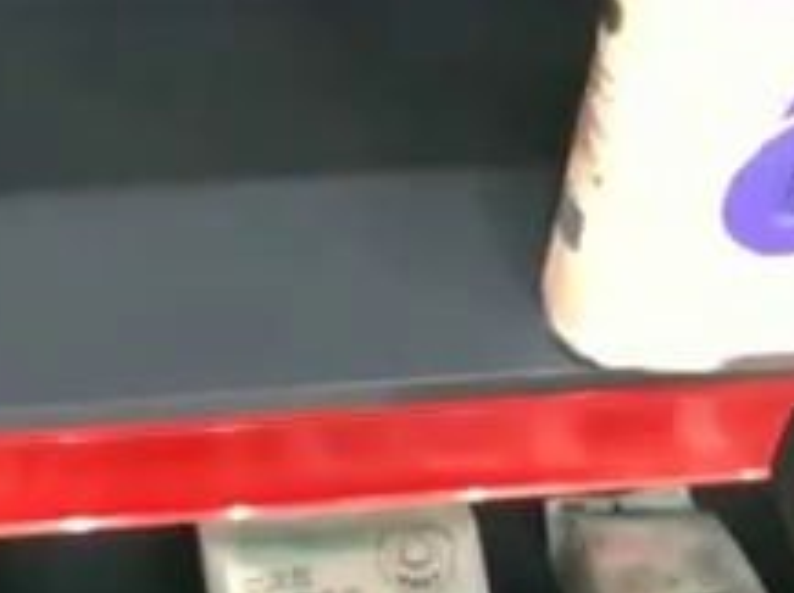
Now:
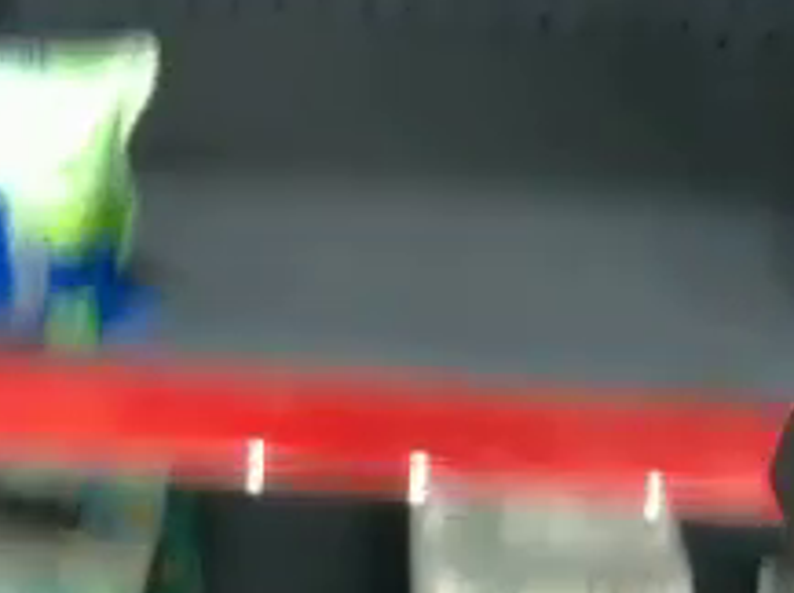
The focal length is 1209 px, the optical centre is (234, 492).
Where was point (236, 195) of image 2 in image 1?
out of view
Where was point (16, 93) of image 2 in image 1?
out of view
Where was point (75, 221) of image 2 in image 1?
out of view
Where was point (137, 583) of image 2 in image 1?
out of view
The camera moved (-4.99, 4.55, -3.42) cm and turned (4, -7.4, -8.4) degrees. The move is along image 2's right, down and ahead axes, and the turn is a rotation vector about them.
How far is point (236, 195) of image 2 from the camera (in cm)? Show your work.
Same point in image 1: out of view, so can't triangulate
Estimated depth: about 55.4 cm
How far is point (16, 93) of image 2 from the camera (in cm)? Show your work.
Same point in image 1: out of view, so can't triangulate
Estimated depth: about 41.6 cm
